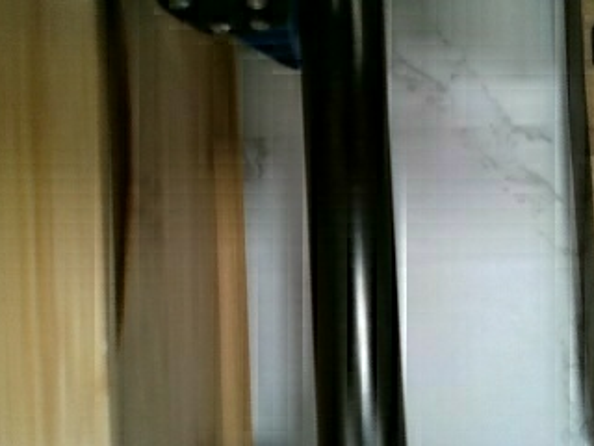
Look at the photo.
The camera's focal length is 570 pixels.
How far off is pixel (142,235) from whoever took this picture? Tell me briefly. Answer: Depth: 5 inches.
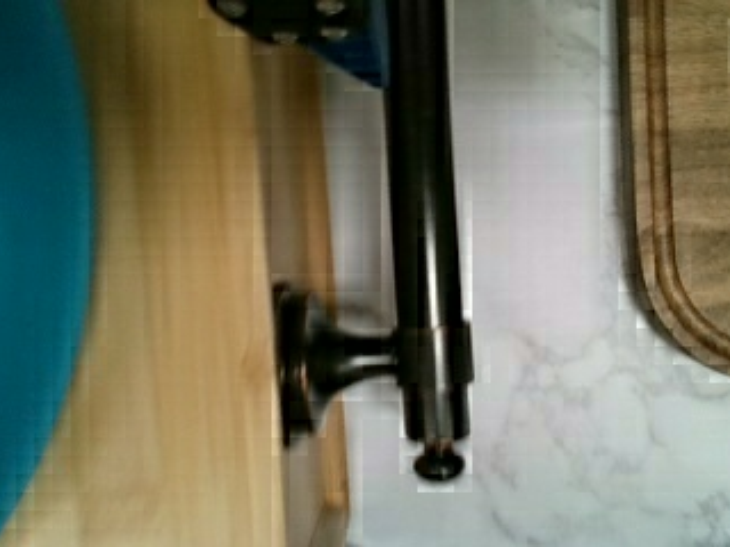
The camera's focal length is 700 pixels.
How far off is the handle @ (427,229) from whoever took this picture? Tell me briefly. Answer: Depth: 8 inches.
